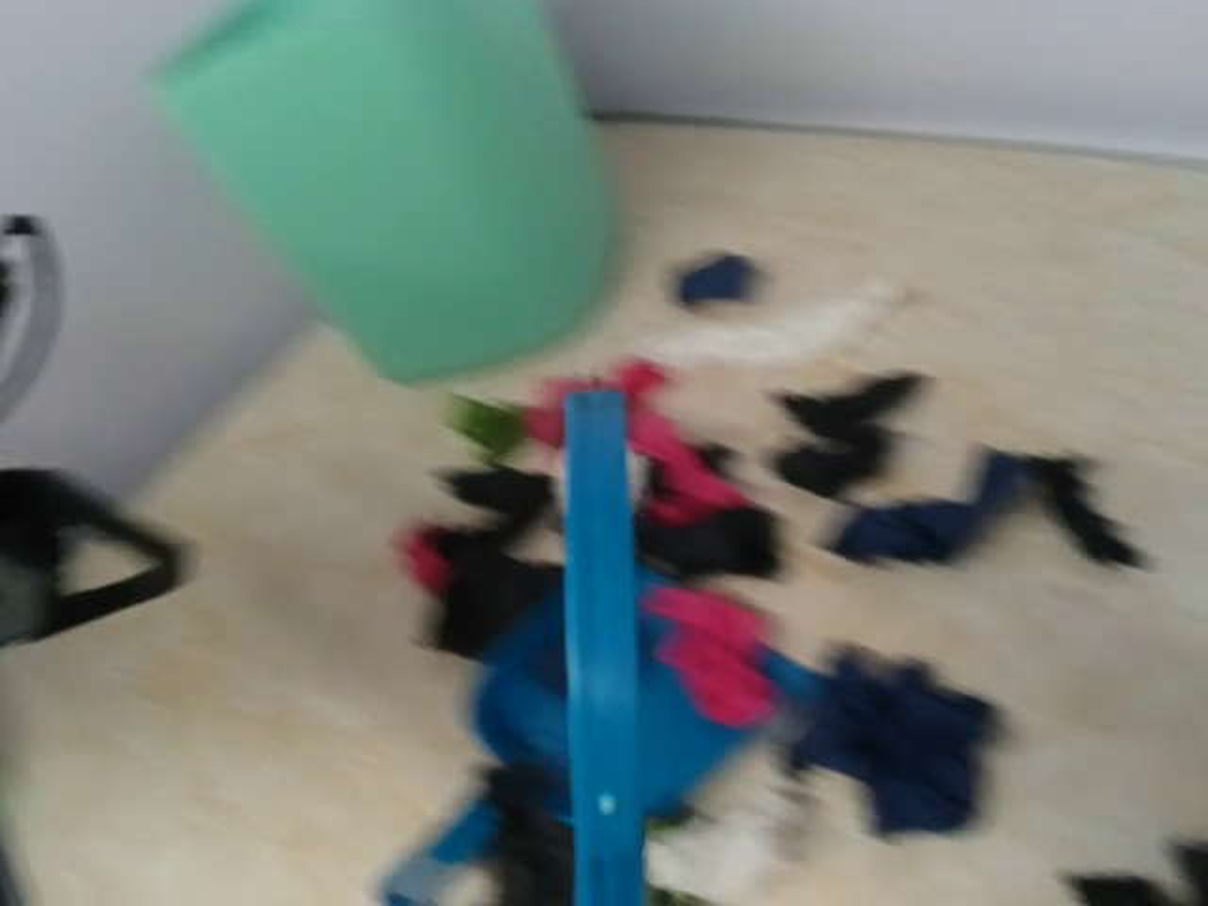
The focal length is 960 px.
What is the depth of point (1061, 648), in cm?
34.1
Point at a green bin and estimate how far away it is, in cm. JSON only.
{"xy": [404, 142], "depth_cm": 49.9}
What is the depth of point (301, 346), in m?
0.769
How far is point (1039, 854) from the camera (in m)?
0.293
